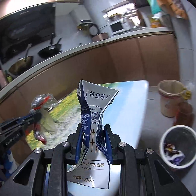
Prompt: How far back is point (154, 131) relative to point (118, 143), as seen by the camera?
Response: About 57.9 centimeters

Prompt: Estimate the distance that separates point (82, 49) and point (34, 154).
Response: About 102.4 centimeters

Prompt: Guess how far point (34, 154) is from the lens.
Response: About 5.2 centimeters

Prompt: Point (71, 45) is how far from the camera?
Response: About 139.3 centimeters

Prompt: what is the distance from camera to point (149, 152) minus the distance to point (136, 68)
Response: About -103.9 centimeters

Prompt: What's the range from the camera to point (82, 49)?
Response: About 89.5 centimeters

